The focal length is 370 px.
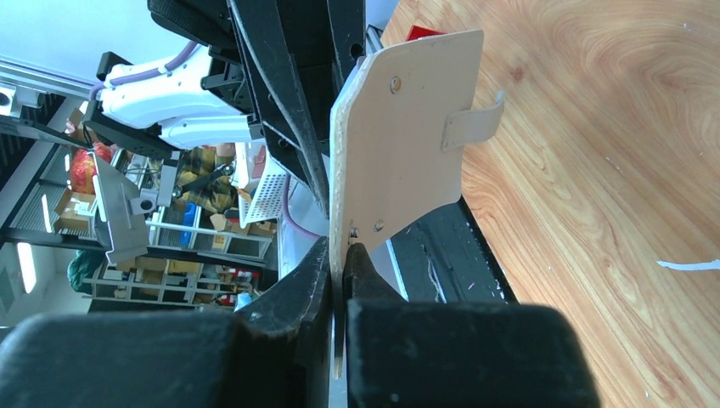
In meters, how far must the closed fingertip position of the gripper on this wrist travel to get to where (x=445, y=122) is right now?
0.070

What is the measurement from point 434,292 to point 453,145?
0.794 feet

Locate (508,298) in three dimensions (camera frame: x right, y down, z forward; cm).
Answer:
(12.5, 8.0, 29.9)

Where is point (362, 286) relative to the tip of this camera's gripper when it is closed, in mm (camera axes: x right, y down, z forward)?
(7, 3, -56)

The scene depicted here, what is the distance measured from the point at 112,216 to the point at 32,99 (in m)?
0.254

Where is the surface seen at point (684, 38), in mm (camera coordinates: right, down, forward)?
(200, -99, 220)

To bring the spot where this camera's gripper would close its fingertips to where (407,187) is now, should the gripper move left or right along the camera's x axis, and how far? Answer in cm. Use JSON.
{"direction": "right", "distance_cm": 2.8}

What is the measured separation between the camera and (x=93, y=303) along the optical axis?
4102mm

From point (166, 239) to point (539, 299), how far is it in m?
4.550

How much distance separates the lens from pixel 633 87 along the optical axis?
240 millimetres

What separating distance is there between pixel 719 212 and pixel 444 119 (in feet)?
0.531

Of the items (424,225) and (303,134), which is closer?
(303,134)

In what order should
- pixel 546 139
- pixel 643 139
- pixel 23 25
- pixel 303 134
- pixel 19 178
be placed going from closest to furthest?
pixel 303 134
pixel 643 139
pixel 546 139
pixel 23 25
pixel 19 178

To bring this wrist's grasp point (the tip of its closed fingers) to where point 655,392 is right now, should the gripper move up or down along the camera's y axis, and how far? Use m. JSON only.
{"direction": "down", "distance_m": 0.088}

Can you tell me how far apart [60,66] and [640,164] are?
85.3cm

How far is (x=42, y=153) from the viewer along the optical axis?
3967 millimetres

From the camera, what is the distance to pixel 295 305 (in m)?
0.080

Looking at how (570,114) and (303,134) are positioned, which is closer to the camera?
(303,134)

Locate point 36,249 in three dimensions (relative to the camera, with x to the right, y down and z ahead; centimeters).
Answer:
(-348.6, 51.6, 392.3)

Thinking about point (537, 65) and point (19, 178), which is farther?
point (19, 178)

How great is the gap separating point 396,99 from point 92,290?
5091 millimetres

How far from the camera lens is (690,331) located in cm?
19.2

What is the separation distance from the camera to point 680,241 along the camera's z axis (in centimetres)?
20.3

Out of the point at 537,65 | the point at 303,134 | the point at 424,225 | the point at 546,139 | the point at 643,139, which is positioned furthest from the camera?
the point at 424,225

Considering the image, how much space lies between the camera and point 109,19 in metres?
0.605

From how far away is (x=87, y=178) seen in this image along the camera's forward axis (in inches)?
156.41

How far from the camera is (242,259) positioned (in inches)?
162.85
